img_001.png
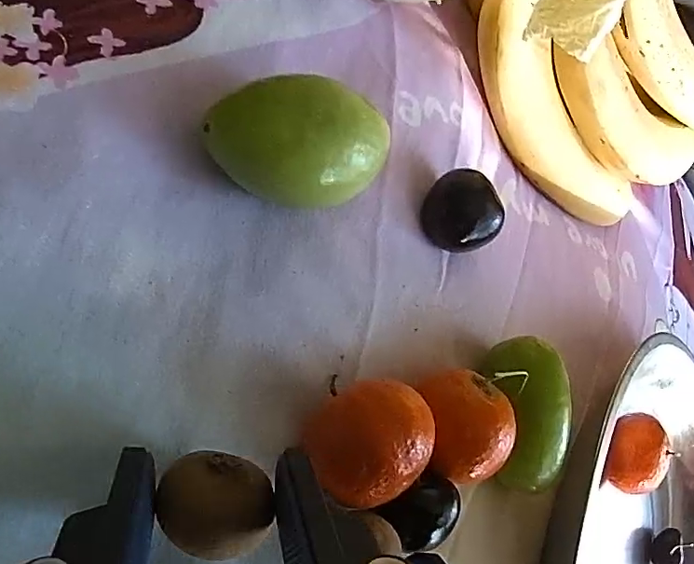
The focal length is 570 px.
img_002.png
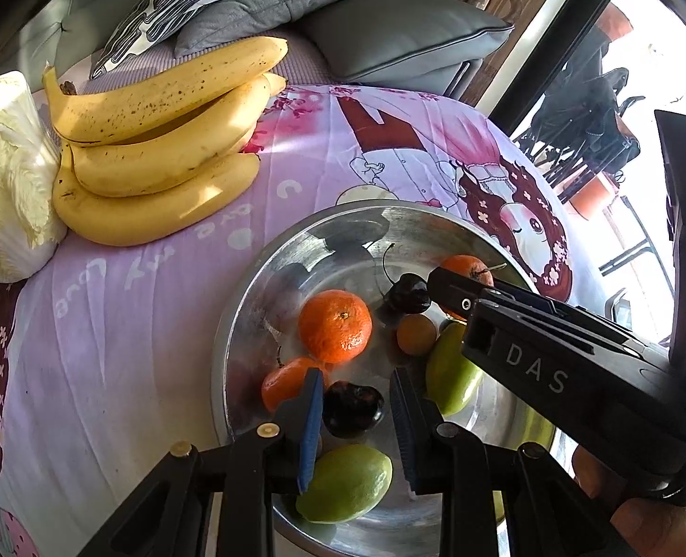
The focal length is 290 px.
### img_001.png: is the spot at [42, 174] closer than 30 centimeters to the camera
yep

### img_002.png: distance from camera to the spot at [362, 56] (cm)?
32.4 centimeters, roughly.

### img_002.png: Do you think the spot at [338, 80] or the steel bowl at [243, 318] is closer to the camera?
The closer one is the steel bowl at [243, 318].

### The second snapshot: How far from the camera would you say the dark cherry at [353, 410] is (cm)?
Roughly 11.7 centimeters from the viewpoint.

